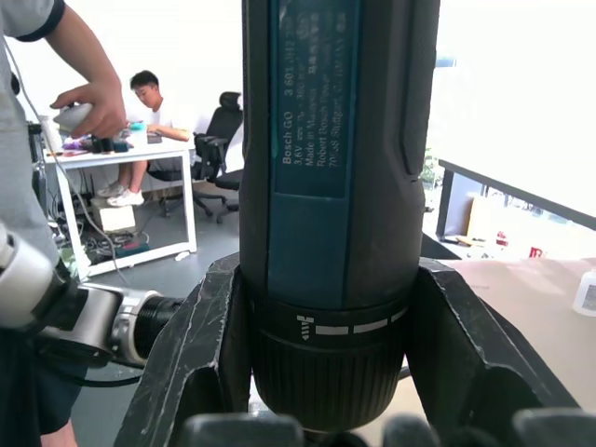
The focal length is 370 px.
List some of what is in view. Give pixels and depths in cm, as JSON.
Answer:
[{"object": "screwdriver", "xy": [335, 187], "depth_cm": 6.3}]

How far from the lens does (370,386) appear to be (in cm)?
8.0

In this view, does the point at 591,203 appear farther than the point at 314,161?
Yes

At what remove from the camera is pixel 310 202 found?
6.5 centimetres

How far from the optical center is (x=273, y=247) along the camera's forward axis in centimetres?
6.9

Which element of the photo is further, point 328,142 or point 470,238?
point 470,238

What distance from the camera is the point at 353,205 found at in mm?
64

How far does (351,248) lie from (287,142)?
0.022m

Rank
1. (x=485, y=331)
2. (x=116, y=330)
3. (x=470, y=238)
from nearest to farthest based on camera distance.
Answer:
(x=485, y=331) → (x=116, y=330) → (x=470, y=238)

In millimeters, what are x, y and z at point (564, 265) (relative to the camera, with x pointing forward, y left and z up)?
(653, -489, -86)

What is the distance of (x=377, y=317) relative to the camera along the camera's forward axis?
0.072m

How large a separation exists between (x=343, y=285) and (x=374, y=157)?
0.079ft

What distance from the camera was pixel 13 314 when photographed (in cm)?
27.7

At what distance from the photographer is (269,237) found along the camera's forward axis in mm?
69

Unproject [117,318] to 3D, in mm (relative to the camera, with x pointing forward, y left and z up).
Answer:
(315, 158, -88)

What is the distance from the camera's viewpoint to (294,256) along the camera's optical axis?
0.224 ft

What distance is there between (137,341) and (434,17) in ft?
1.081
